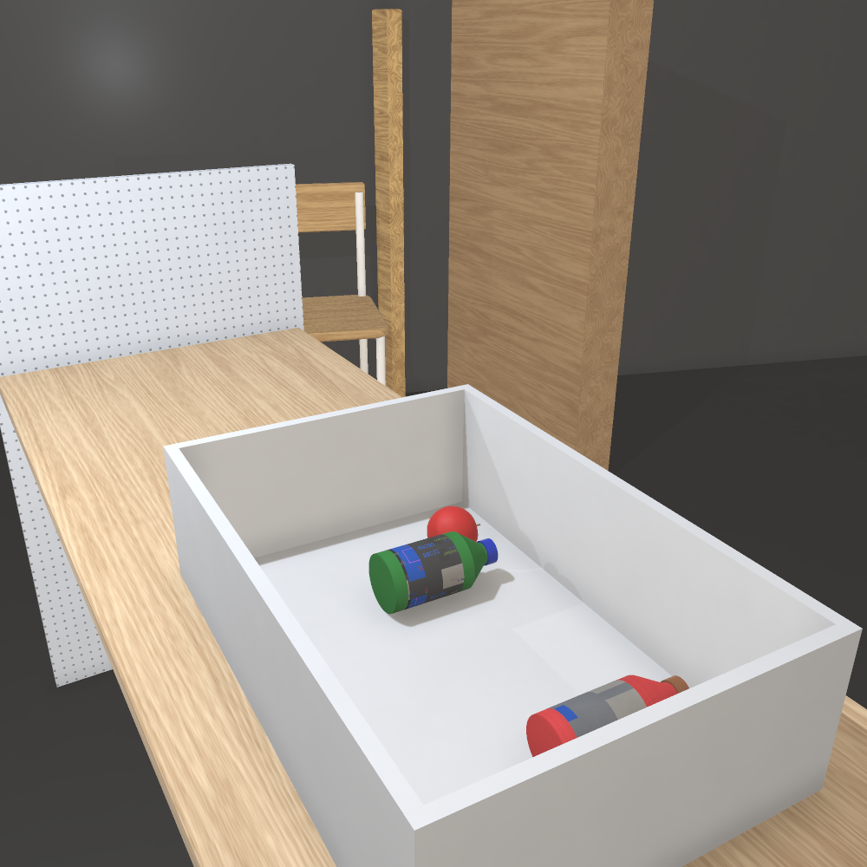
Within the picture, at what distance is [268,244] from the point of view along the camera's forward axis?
6.042 ft

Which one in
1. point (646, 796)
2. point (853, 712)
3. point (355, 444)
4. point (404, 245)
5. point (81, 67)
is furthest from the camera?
point (404, 245)

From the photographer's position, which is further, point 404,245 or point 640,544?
point 404,245

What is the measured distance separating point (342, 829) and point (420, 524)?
1.780 feet

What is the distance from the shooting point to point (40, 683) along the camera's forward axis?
6.460ft

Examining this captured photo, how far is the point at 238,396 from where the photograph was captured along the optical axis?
158.0cm

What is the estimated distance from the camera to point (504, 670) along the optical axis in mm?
905

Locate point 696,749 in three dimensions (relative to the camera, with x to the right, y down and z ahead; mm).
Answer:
(191, 229, 644)

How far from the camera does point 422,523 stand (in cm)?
117.4

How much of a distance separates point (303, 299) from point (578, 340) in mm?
1030

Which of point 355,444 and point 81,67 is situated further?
point 81,67

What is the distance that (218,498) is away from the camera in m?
1.040

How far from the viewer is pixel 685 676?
881 millimetres

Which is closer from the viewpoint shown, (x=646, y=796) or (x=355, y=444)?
(x=646, y=796)

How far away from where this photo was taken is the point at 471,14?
2.726 m

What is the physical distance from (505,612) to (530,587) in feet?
0.195

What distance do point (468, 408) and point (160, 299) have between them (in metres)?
0.878

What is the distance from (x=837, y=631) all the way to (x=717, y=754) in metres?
0.139

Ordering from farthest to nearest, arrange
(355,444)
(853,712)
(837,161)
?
(837,161), (355,444), (853,712)

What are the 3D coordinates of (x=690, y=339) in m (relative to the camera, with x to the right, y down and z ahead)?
(1.084, -0.397, 3.742)

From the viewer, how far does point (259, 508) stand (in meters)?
1.073

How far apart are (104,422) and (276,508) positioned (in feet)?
1.765

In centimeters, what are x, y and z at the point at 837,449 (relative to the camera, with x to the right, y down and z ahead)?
(140.7, 5.6, 308.7)
